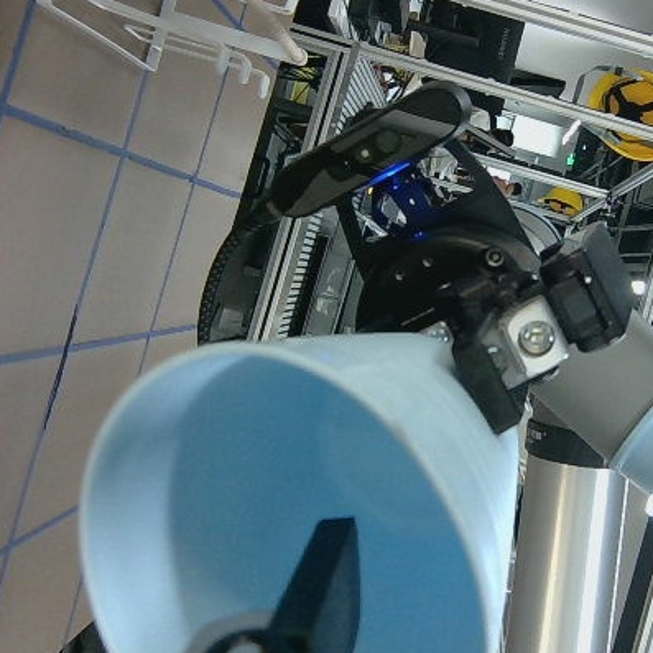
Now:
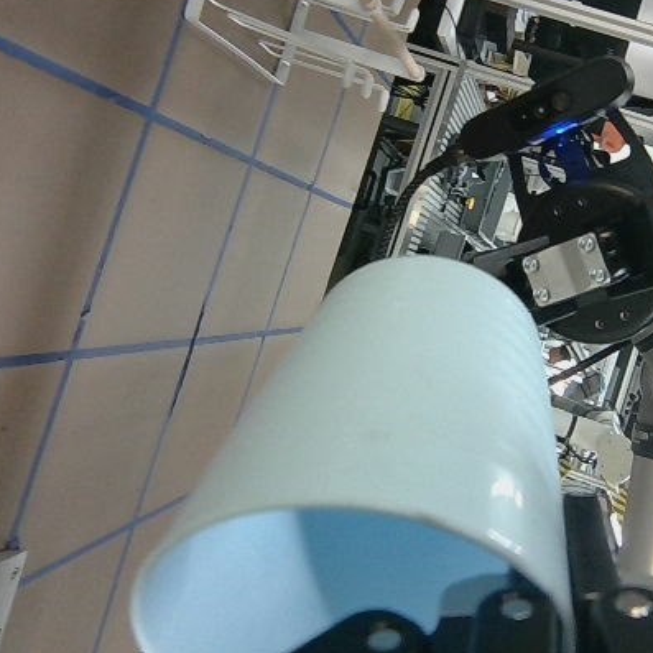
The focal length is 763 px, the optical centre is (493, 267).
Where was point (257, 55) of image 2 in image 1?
[123, 40]
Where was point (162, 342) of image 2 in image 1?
[29, 352]
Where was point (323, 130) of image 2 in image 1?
[204, 118]
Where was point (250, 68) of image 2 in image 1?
[116, 54]
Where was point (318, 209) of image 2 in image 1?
[202, 201]
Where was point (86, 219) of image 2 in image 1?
out of view
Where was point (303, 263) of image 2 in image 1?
[190, 258]
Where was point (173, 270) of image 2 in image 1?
[39, 274]
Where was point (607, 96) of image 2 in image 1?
moved
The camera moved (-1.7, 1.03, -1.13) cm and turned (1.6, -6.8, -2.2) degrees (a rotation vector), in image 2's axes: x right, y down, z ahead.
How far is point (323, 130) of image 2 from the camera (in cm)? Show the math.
Match in image 1: (204, 118)
Lens distortion: small
Without the rotation = (204, 118) rotated by (-1.6, 6.8, 2.2) degrees = (310, 136)
Disparity in x = 310 - 323 = -13 px
Pixels from centre = 310 - 493 = -183 px
Depth = (focal length * move right - pixels from centre * move ahead) / disparity = (763 * (-1.7) - (-183) * (-1.13)) / (-13) = (-1297.1 - 206.79) / (-13) = -1503.89 / (-13) = 115.7 cm
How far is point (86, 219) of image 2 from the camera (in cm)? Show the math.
Match in image 1: out of view, so can't triangulate
Depth by eye: about 67.7 cm
